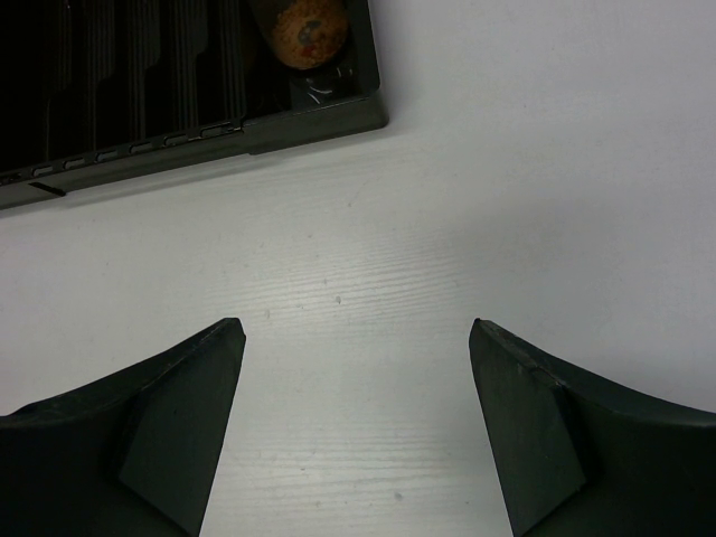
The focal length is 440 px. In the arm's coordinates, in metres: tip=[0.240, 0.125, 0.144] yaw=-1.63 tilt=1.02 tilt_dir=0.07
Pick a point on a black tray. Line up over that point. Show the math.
Black tray: pixel (120, 88)
Spot straight below the gripper: (404, 331)
Gap right in the picture ≈ -0.225 m
Gap up in the picture ≈ 0.197 m
Picture right, in the arm's axes = (cos(yaw), sin(yaw)) = (cos(-1.63), sin(-1.63)) = (-0.059, -0.998)
Picture up, in the arm's axes = (-sin(yaw), cos(yaw)) = (0.998, -0.059)
Move = gap right × picture right + gap up × picture up = -0.225 × (-0.059, -0.998) + 0.197 × (0.998, -0.059) = (0.210, 0.213) m
Target = tip + move = (0.240, 0.125) + (0.210, 0.213) = (0.450, 0.338) m
Distance to move = √(0.210² + 0.213²) = 0.299 m
Lined up before moving (within 0.02 m)? 0.299 ≥ 0.02, so no
